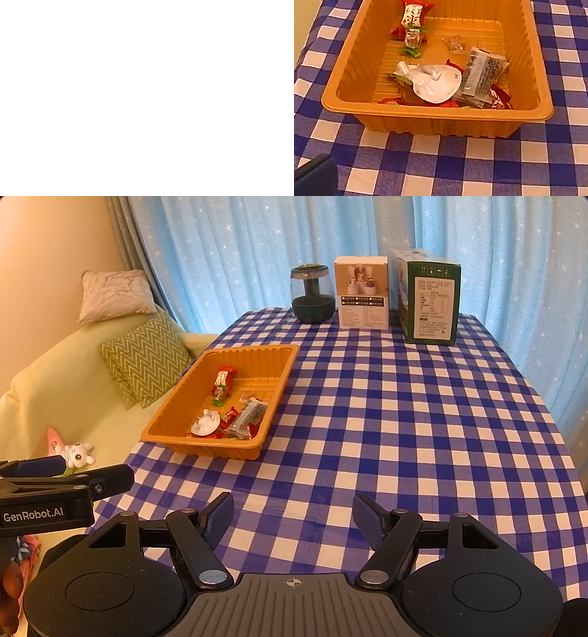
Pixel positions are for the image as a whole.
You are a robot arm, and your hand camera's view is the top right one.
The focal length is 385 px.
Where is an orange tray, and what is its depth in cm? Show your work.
Location: (350, 68)
Edge pixels: (341, 47), (543, 59)
Span in the image = sqrt((543 - 341)^2 + (59 - 47)^2) = 202 px
Real span ≈ 21.8 cm
Distance = focal length * real span / span in the image = 385 * 21.8 / 202 = 41.5 cm
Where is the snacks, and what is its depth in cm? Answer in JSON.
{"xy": [448, 78], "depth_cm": 39.5}
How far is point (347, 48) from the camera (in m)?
0.401
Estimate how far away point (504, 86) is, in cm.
46.2
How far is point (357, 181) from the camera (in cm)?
35.0
